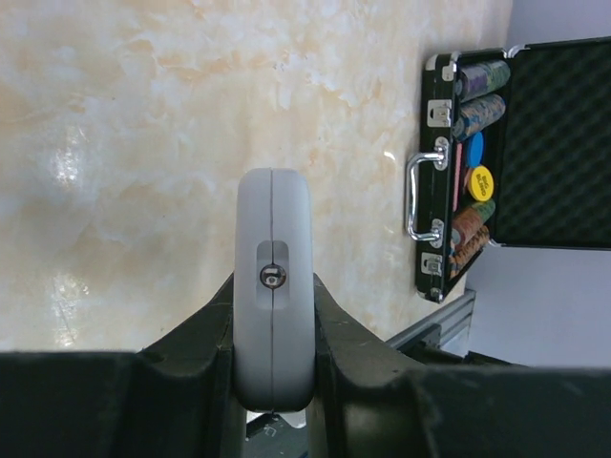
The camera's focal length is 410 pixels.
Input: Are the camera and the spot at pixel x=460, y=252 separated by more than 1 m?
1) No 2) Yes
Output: 1
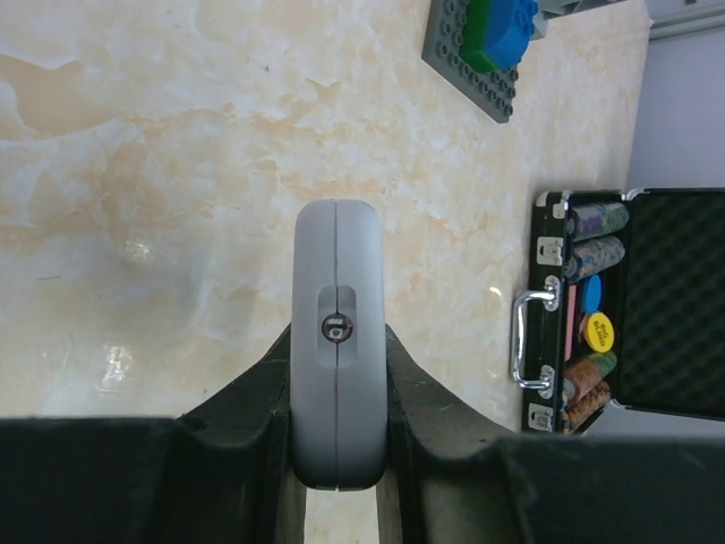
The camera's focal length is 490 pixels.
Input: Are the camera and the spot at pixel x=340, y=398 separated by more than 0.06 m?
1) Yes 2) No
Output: 1
